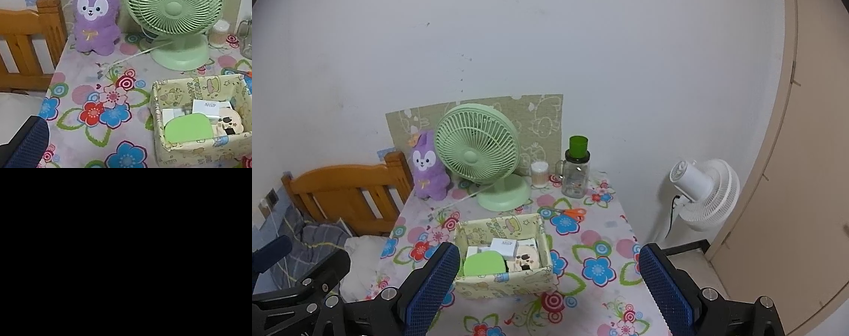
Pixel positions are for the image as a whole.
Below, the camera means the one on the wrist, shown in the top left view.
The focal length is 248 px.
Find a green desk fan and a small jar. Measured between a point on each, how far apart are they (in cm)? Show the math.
Green desk fan: at (175, 7), depth ≈ 49.5 cm
Small jar: at (220, 32), depth ≈ 70.8 cm
Gap in the image plane ≈ 16.0 cm
Depth gap = 70.8 - 49.5 = 21.3 cm
Total distance = √(gap in the image plane² + depth gap²) = √(16.0² + 21.3²) = 26.6 cm
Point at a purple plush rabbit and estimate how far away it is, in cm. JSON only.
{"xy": [95, 15], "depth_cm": 65.0}
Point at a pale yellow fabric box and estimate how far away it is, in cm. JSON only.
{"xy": [243, 146], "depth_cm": 40.9}
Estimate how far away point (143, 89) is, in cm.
60.5
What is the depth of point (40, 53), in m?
0.83
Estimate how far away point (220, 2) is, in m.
0.50
